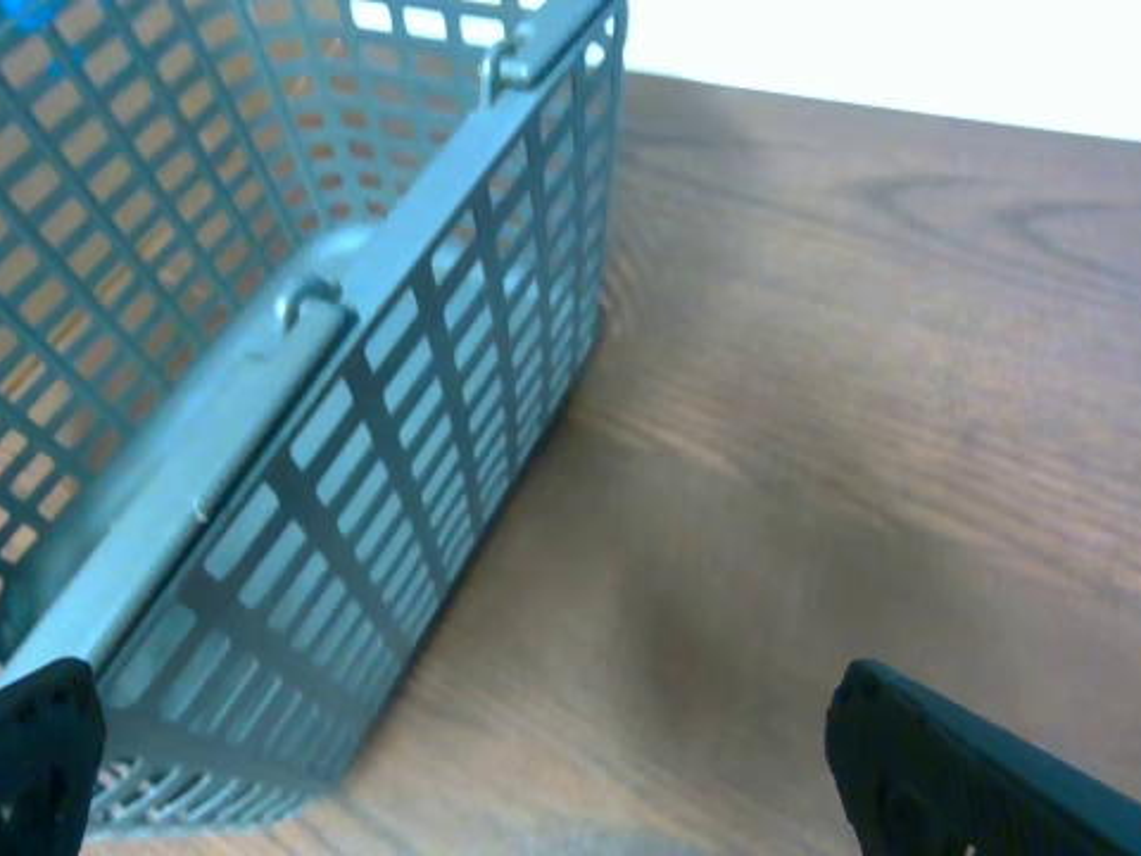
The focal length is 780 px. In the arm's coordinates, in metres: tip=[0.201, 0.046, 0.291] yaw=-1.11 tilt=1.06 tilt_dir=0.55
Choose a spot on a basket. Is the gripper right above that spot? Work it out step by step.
Basket: at (150, 253)
Spot straight below the gripper: below the picture
Error right in the picture ≈ -0.216 m
Error up in the picture ≈ 0.312 m
Picture right, in the arm's axes = (cos(yaw), sin(yaw)) = (cos(-1.11), sin(-1.11)) = (0.445, -0.896)
Picture up, in the arm's axes = (-sin(yaw), cos(yaw)) = (0.896, 0.445)
Move = error right * picture right + error up * picture up = -0.216 * (0.445, -0.896) + 0.312 * (0.896, 0.445) = (0.183, 0.332) m
Target = tip + move = (0.201, 0.046) + (0.183, 0.332) = (0.384, 0.378) m
Length of the move = sqrt(0.183^2 + 0.332^2) = 0.379 m
Lined up (within 0.02 m)? 0.379 >= 0.02, so no
